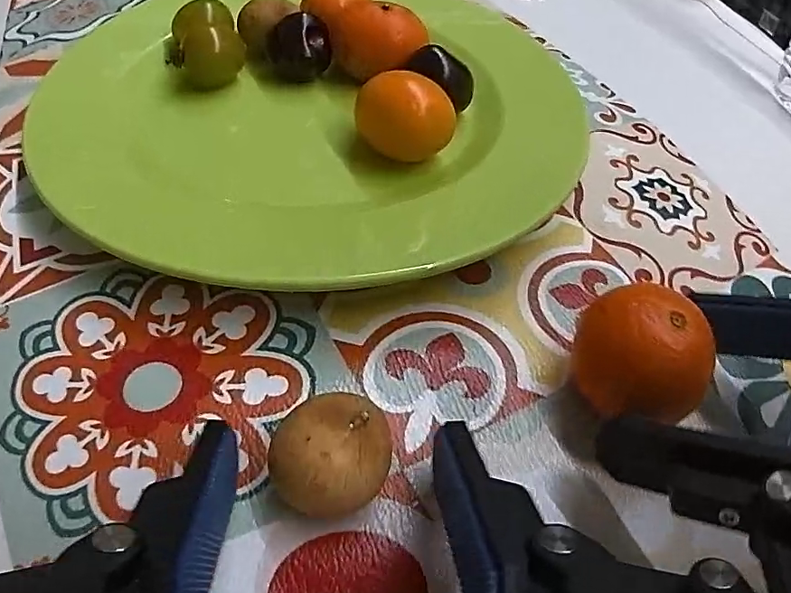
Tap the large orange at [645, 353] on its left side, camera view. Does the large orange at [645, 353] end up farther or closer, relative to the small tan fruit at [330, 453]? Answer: Farther
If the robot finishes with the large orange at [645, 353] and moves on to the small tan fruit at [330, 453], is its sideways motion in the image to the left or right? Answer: Left
